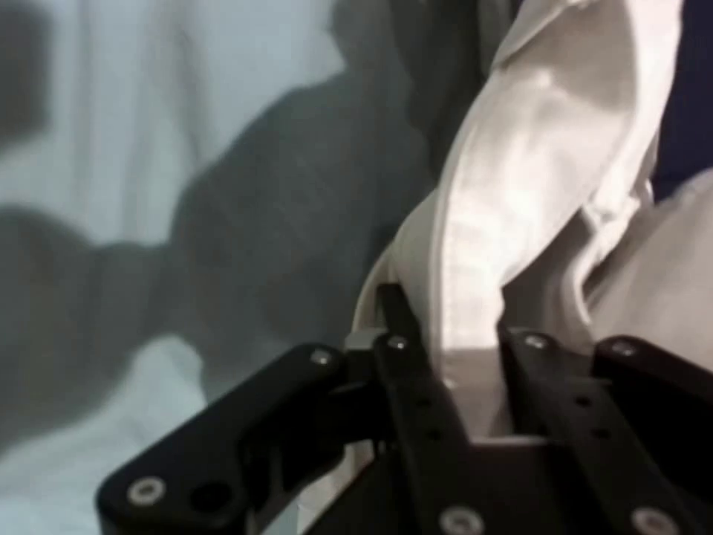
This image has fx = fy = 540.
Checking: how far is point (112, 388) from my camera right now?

0.211 metres

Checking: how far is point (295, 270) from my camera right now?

0.241 metres

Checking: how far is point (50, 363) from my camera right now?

0.197 metres

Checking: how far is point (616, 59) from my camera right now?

0.149 metres

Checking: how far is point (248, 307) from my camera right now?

0.233 metres

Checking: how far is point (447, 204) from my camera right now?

0.140 metres

